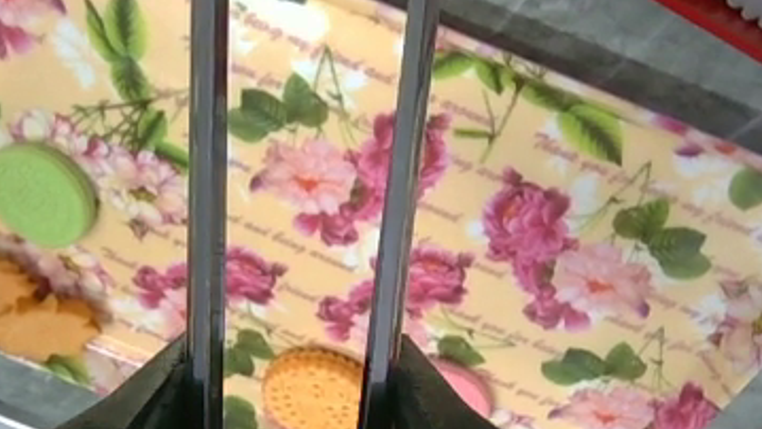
[request] Starting at the middle of the photo, does the path to the golden embossed cookie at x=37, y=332 head towards or away from the right border?
[reply] away from
[request] Would someone who claims the tray at x=616, y=264 lies right of the image centre be mistaken?
[reply] no
